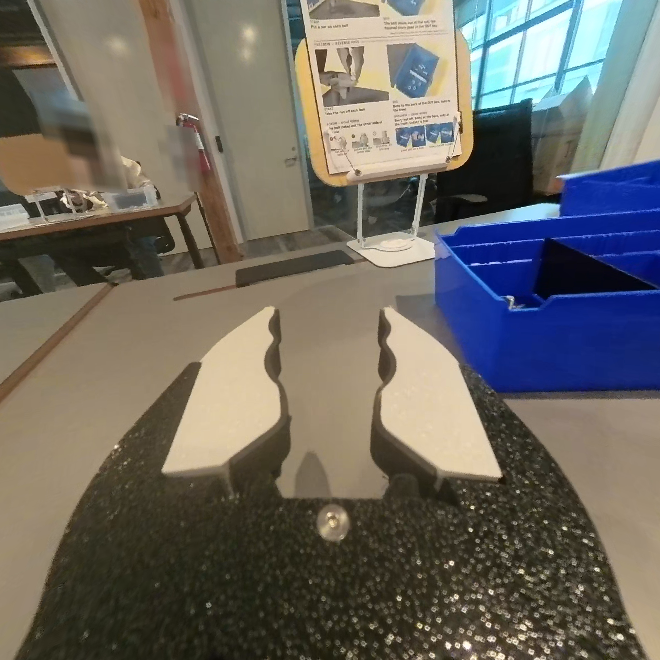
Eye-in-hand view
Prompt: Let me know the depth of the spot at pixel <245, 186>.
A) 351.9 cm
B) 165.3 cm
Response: A

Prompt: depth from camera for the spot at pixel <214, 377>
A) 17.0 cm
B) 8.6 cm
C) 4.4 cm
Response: B

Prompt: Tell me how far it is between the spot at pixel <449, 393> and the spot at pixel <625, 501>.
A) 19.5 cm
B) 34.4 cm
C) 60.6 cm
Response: A

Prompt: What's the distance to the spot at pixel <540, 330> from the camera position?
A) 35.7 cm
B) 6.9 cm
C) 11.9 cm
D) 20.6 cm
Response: D

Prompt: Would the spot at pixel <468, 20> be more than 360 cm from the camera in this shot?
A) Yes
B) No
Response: A

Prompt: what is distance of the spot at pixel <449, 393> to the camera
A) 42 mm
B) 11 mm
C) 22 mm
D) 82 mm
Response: D

